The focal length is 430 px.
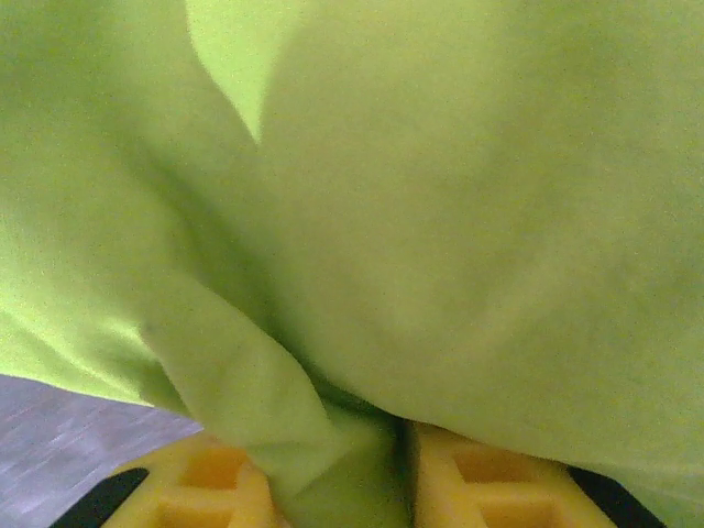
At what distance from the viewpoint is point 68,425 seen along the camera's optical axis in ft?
0.441

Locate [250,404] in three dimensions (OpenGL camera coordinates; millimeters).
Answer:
(-15, -21, -61)

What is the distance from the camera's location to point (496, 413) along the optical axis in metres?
0.061

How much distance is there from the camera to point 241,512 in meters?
0.054

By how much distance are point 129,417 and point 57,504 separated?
35mm

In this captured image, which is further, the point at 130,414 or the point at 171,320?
the point at 130,414

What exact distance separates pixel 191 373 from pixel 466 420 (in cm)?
4.0

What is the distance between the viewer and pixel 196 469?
6.6 cm

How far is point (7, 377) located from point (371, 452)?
12.5 cm

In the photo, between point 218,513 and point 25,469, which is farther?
point 25,469

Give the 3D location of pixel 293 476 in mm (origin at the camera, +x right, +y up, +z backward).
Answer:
(-9, -32, -62)

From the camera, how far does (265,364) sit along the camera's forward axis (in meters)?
0.062

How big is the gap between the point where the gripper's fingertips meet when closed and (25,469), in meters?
0.115

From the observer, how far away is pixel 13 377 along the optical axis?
13.0 centimetres

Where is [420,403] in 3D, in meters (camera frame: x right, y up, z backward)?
(0.009, -0.021, -0.064)

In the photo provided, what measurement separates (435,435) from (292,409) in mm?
27

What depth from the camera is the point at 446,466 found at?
0.211ft

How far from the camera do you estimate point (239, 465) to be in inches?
2.88

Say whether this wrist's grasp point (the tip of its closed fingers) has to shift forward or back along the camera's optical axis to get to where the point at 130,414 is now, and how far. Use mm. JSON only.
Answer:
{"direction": "forward", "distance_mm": 44}

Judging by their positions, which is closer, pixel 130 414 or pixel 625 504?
pixel 625 504

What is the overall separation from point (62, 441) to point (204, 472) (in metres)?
0.099

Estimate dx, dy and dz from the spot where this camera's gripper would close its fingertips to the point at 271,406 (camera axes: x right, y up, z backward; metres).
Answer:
(-0.013, 0.014, 0.032)

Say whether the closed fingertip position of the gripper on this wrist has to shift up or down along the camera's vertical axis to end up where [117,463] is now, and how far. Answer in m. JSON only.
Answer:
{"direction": "down", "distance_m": 0.031}

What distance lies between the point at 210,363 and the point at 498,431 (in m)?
0.043

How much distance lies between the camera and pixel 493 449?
7.0 cm
